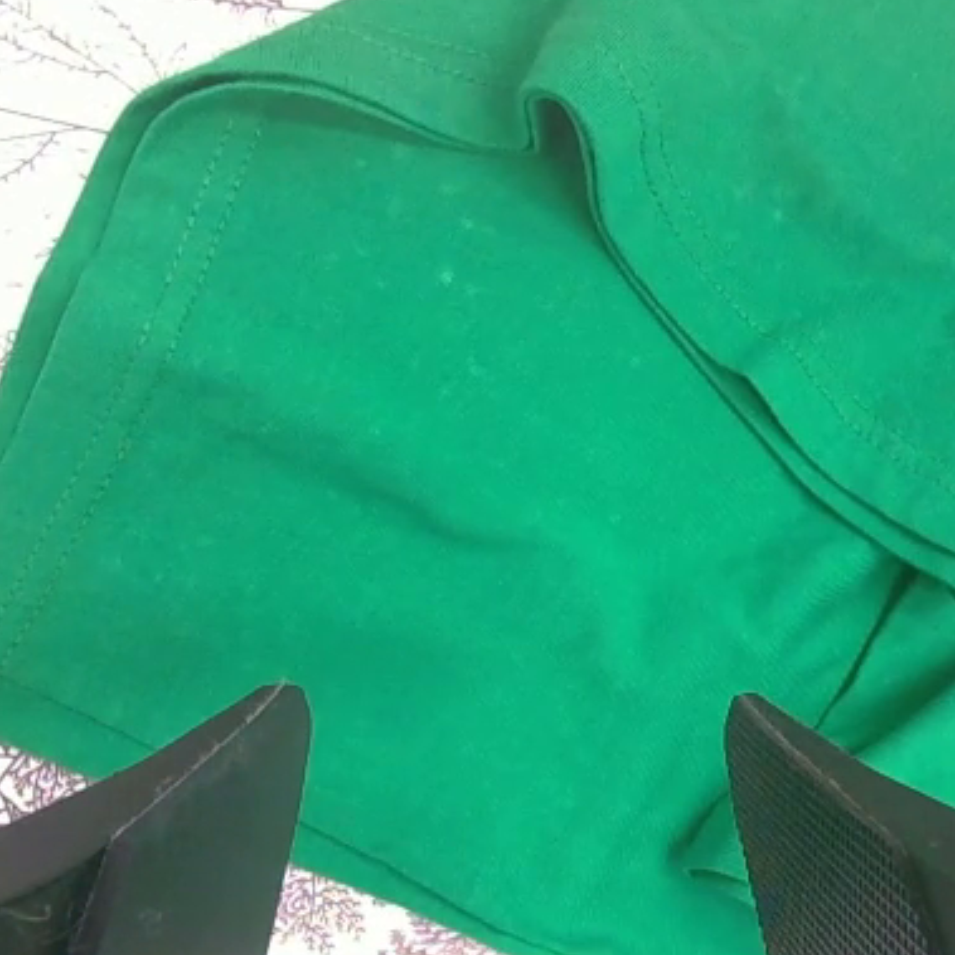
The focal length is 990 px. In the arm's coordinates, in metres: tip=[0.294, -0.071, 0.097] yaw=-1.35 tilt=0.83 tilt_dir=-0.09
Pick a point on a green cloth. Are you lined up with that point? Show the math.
Green cloth: at (532, 369)
Where the gripper would land if lowered vertically: (401, 638)
Gap right in the image ≈ 0.031 m
Gap up in the image ≈ 0.061 m
Image right, in the arm's axes = (cos(yaw), sin(yaw)) = (cos(-1.35), sin(-1.35)) = (0.219, -0.976)
Image up, in the arm's axes = (-sin(yaw), cos(yaw)) = (0.976, 0.219)
Move = gap right × image right + gap up × image up = 0.031 × (0.219, -0.976) + 0.061 × (0.976, 0.219) = (0.066, -0.017) m
Goal = tip + move = (0.294, -0.071) + (0.066, -0.017) = (0.360, -0.088) m
Length of the move = √(0.066² + (-0.017)²) = 0.068 m
Lined up (within 0.02 m)? 0.068 ≥ 0.02, so no
